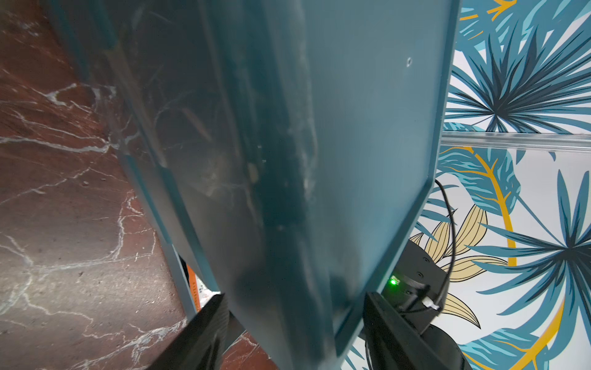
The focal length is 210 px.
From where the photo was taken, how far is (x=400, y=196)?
0.128 metres

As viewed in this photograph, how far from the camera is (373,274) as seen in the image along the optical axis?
115 mm

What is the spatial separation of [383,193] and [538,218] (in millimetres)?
744

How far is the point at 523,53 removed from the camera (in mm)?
408

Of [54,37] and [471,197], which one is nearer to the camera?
[54,37]

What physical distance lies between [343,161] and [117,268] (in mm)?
260

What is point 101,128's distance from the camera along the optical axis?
18.5 cm

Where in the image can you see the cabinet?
(319, 127)

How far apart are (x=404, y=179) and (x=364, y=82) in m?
0.077

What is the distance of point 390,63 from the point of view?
84 mm

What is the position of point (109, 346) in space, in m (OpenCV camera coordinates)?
(-0.197, 0.162, 0.218)

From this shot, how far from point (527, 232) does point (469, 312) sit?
251mm

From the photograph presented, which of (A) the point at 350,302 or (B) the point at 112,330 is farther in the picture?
(B) the point at 112,330

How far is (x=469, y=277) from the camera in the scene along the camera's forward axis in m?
0.575

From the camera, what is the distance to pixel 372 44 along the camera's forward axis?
0.071 meters

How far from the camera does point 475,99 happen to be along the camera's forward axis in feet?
1.789

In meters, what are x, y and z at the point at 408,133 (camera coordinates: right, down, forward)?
(0.064, -0.026, 0.115)

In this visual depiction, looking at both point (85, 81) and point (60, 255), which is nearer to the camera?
point (85, 81)
